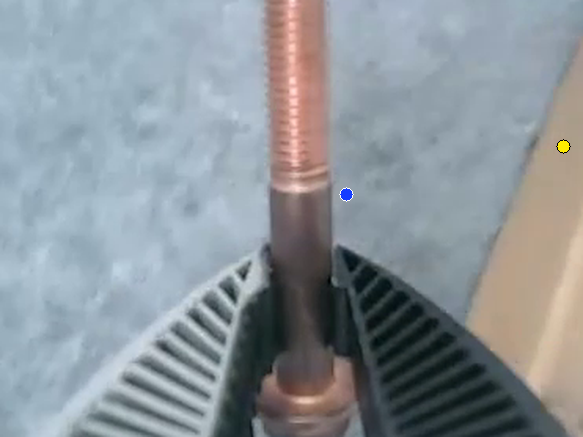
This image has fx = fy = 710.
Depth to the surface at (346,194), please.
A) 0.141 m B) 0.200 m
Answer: B
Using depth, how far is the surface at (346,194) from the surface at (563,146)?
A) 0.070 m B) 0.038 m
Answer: A
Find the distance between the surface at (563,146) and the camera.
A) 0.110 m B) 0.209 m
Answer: B
